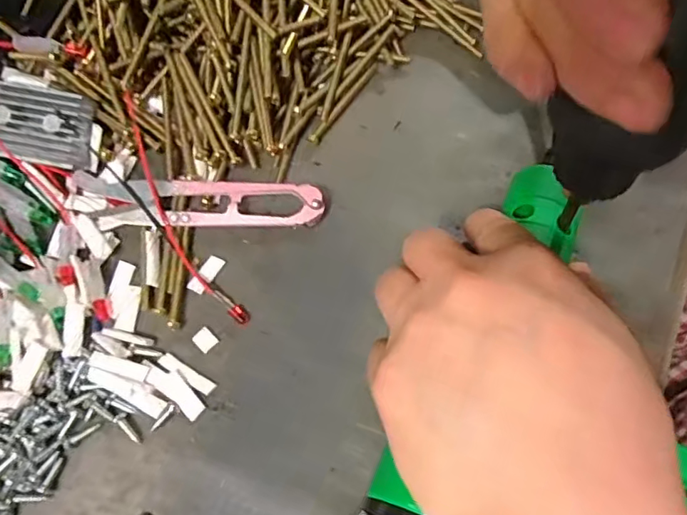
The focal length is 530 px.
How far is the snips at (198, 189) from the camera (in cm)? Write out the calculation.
Opposite edges: (73, 187), (327, 201)
Real size ≈ 11.5 cm
Size in pixels = √((327 − 73)² + (201 − 187)²) = 254 px
Depth = focal length × real size / size in pixels = 530 × 11.5 / 254 = 24.0 cm
